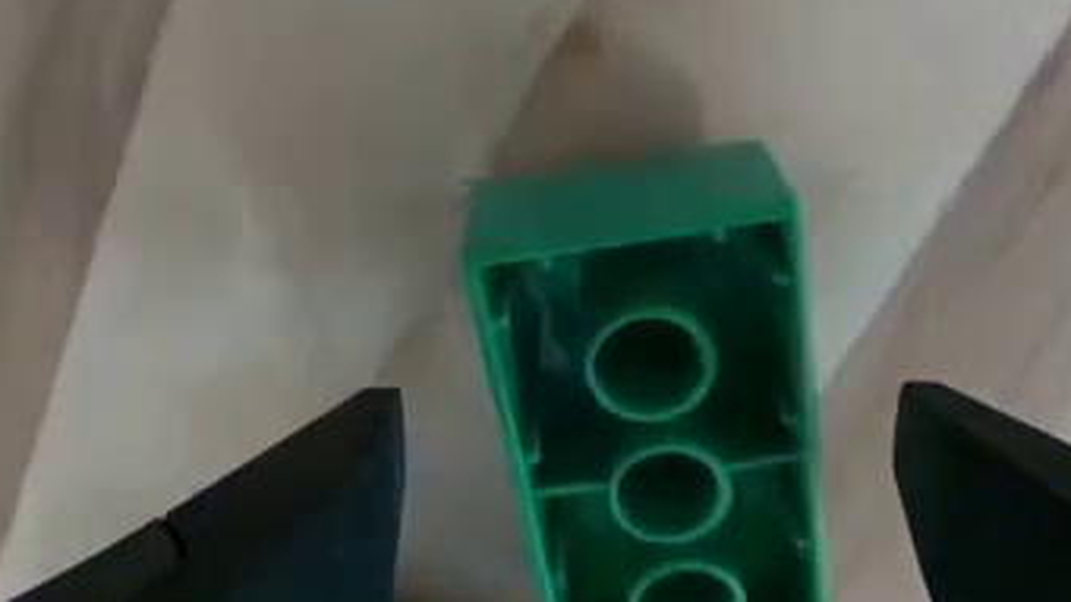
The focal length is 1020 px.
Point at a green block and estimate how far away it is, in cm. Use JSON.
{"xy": [631, 263], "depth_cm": 10.2}
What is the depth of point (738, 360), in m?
0.105
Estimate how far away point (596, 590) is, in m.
0.115
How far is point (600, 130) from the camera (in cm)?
11.6
